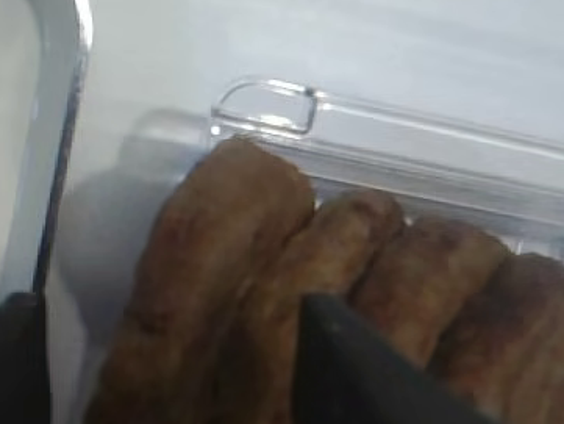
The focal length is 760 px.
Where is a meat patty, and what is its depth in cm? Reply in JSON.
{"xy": [425, 276], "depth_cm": 15.6}
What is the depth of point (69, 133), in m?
0.175
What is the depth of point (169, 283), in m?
0.125
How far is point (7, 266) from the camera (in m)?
0.197
